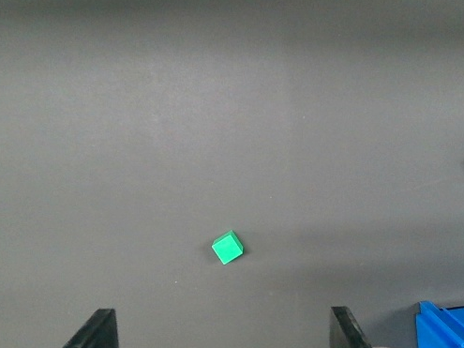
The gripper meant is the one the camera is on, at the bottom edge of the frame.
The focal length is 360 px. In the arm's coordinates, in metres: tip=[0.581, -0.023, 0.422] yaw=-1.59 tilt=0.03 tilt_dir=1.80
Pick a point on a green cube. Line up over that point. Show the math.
Green cube: at (228, 247)
Spot straight below the gripper: (249, 207)
Gap right in the picture ≈ -0.033 m
Gap up in the picture ≈ -0.058 m
Picture right, in the arm's axes = (cos(yaw), sin(yaw)) = (cos(-1.59), sin(-1.59)) = (-0.019, -1.000)
Picture up, in the arm's axes = (-sin(yaw), cos(yaw)) = (1.000, -0.019)
Move = gap right × picture right + gap up × picture up = -0.033 × (-0.019, -1.000) + (-0.058) × (1.000, -0.019) = (-0.057, 0.034) m
Goal = tip + move = (0.581, -0.023) + (-0.057, 0.034) = (0.524, 0.011) m
Distance to move = √((-0.057)² + 0.034²) = 0.066 m
Lined up already (within 0.02 m)? 0.066 ≥ 0.02, so no
